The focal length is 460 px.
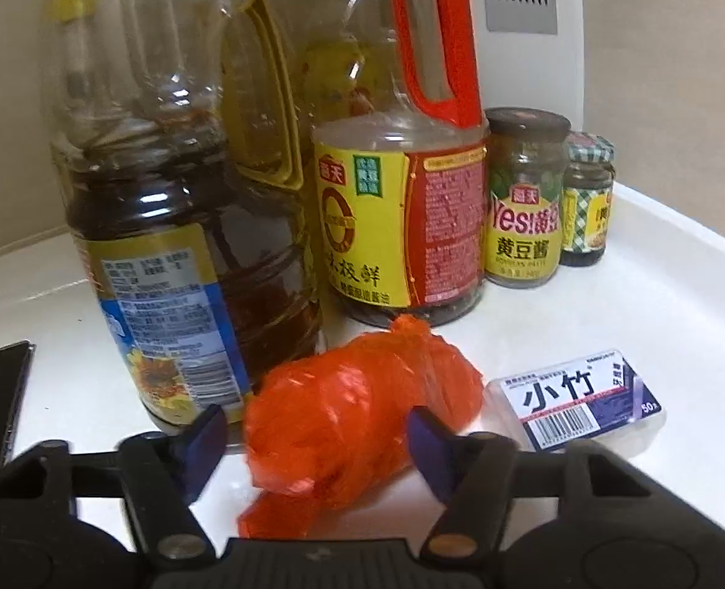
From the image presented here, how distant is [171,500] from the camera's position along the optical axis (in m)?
0.070

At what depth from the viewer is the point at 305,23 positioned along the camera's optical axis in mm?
229

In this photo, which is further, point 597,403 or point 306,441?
point 597,403

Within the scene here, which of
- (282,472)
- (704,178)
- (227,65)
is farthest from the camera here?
(704,178)

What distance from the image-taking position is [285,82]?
0.624 feet

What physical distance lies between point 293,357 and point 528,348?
6.04 inches

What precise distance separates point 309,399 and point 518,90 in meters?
0.309

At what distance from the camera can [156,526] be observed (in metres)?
0.062

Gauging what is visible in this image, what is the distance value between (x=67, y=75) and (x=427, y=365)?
190 mm

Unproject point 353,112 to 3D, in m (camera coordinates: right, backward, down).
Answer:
(-0.004, -0.241, -0.100)

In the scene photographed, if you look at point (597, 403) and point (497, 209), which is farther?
point (497, 209)

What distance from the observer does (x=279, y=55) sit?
0.183m

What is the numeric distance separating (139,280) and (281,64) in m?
0.112

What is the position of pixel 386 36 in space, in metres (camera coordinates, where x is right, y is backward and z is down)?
(0.015, -0.220, -0.137)

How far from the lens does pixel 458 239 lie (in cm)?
27.2

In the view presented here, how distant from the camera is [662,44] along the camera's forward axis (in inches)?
10.39

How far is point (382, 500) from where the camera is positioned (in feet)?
0.650

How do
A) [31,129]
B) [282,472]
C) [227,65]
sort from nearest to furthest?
[282,472], [227,65], [31,129]

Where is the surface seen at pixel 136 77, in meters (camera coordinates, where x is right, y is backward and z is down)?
(-0.081, -0.143, -0.081)

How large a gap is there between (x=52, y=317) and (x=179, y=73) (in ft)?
0.990

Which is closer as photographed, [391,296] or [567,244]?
[391,296]

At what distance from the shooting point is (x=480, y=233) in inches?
11.45

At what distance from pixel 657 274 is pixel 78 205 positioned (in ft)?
1.311
